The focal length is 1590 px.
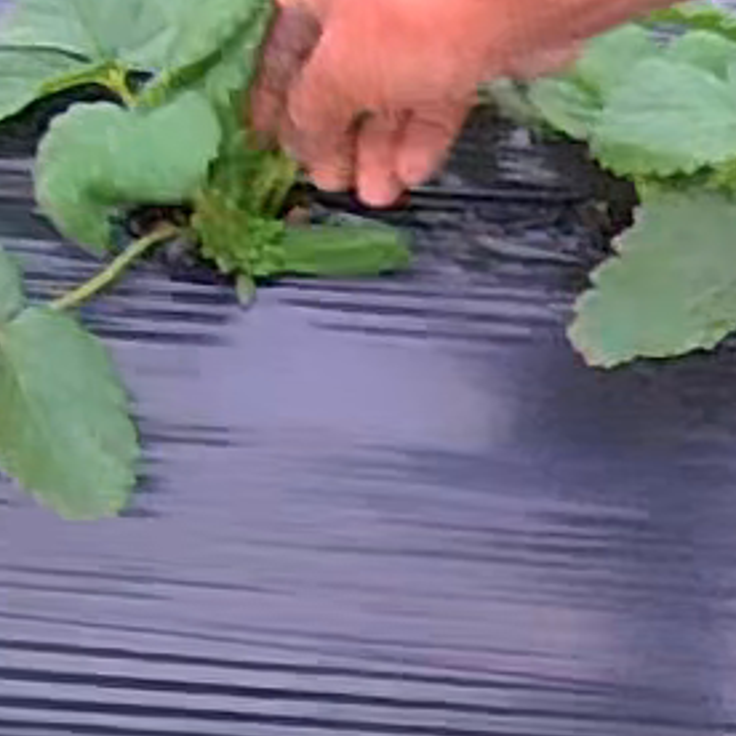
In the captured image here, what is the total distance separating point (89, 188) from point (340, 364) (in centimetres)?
11.5

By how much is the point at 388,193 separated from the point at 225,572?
143 millimetres

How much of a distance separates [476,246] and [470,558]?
0.385 ft

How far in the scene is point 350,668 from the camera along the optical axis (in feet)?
1.840

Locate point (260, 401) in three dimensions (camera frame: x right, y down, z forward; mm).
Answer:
(-38, 12, 563)

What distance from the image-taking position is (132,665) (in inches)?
22.12

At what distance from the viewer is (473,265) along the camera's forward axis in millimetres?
583

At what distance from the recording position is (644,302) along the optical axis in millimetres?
478

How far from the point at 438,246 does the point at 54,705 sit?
0.214 metres

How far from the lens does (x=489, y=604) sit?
0.559 meters

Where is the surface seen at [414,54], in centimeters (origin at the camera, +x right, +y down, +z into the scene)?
(1.4, -9.2, 46.7)

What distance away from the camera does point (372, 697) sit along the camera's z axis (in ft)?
1.848

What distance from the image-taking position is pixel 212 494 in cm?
55.3

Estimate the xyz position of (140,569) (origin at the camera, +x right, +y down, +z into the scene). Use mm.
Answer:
(-79, 70, 556)

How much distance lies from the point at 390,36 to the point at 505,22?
0.036 m

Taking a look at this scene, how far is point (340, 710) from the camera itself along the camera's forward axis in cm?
56.4

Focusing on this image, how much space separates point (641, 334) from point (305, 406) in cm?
14.3

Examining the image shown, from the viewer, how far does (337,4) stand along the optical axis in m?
0.487
